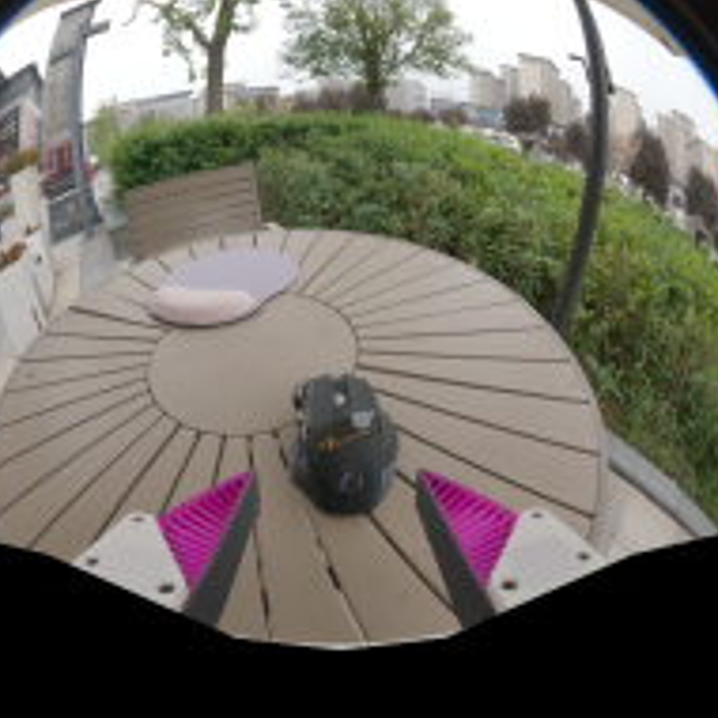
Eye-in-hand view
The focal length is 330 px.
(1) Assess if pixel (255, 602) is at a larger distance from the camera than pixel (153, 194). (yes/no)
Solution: No.
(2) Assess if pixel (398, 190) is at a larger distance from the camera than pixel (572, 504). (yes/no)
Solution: Yes.
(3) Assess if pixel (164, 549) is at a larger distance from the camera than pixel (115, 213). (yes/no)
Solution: No.
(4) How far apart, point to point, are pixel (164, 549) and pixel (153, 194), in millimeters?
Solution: 1182 millimetres.
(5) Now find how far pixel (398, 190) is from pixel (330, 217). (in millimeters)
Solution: 598 millimetres.
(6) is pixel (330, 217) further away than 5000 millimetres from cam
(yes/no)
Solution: No.
